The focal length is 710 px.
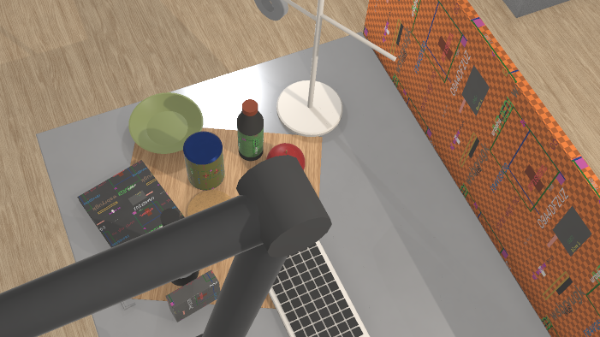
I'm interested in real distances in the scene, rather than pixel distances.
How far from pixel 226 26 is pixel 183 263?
2.04 meters

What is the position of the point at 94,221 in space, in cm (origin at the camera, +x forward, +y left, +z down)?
(137.1, 39.1, 10.0)

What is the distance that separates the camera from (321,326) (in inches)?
50.63

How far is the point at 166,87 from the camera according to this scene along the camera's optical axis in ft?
8.17

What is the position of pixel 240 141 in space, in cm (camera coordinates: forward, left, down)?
(141.7, 11.7, -5.3)

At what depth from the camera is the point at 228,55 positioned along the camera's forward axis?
2.57m

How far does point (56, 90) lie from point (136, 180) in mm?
1197

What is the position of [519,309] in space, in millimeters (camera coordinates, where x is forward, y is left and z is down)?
(1339, -411, 264)

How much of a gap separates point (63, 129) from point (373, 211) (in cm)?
65.9

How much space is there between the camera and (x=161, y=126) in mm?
1496

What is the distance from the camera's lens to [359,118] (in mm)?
1536

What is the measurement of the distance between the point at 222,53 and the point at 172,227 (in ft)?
6.34

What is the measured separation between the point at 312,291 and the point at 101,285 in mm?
666

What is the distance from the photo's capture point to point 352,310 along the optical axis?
4.285 ft

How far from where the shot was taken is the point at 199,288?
1.25m

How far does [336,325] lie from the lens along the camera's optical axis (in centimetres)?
129.1

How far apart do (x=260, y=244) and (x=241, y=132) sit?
2.253ft

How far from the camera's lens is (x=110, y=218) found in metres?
1.38
